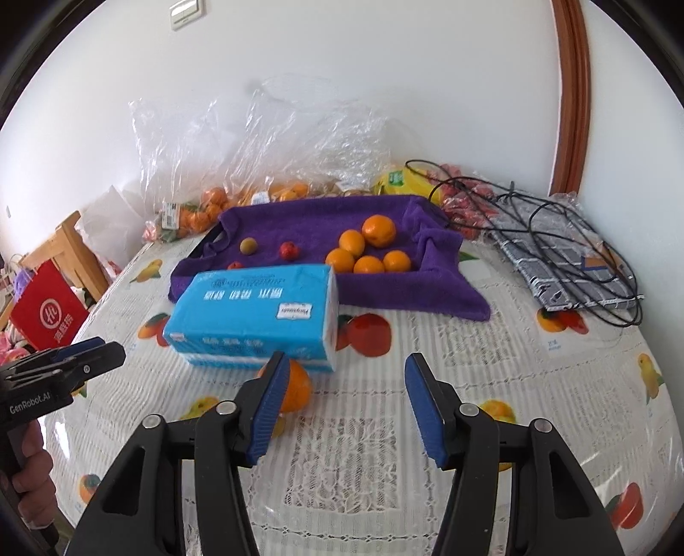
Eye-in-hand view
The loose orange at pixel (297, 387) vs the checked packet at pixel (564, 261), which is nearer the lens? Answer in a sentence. The loose orange is closer.
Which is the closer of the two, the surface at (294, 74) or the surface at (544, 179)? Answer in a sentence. It looks like the surface at (294, 74) is nearer.
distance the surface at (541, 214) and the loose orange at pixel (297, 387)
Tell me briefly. Close to 434mm.
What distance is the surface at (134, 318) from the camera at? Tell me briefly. 294mm, roughly.
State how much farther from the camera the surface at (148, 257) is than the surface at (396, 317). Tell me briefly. About 158mm further away.
